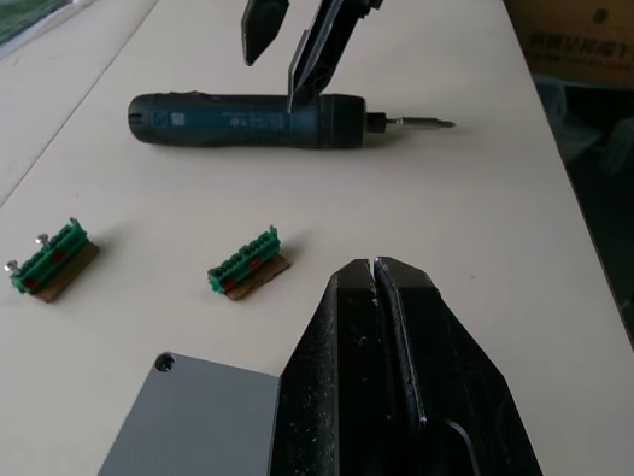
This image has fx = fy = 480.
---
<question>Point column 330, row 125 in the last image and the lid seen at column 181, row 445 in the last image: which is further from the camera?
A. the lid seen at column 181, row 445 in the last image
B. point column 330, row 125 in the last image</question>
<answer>B. point column 330, row 125 in the last image</answer>
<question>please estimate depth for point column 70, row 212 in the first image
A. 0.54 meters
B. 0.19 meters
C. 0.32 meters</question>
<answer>C. 0.32 meters</answer>
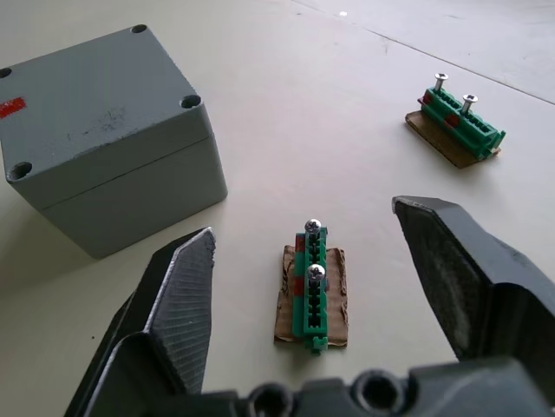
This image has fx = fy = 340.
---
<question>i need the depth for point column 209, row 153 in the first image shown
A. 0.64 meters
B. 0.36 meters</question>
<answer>B. 0.36 meters</answer>
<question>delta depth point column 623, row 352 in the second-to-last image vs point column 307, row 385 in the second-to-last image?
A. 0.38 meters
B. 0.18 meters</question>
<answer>B. 0.18 meters</answer>
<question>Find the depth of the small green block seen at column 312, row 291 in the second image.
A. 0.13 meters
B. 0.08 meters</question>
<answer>A. 0.13 meters</answer>
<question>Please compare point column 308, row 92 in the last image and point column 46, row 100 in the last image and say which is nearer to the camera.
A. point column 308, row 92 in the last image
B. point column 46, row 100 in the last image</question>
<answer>B. point column 46, row 100 in the last image</answer>
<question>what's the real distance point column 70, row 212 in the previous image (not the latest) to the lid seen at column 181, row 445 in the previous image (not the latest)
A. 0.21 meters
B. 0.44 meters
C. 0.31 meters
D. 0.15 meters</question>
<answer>A. 0.21 meters</answer>
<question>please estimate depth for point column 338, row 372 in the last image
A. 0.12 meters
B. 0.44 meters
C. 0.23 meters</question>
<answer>A. 0.12 meters</answer>
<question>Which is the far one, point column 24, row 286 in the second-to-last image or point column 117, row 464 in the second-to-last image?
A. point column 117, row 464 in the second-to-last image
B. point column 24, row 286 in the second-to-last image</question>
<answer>B. point column 24, row 286 in the second-to-last image</answer>
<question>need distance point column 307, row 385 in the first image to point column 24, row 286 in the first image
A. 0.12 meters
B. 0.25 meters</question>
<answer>B. 0.25 meters</answer>
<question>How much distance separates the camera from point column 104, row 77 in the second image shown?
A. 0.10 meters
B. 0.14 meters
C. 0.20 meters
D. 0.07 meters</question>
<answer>B. 0.14 meters</answer>
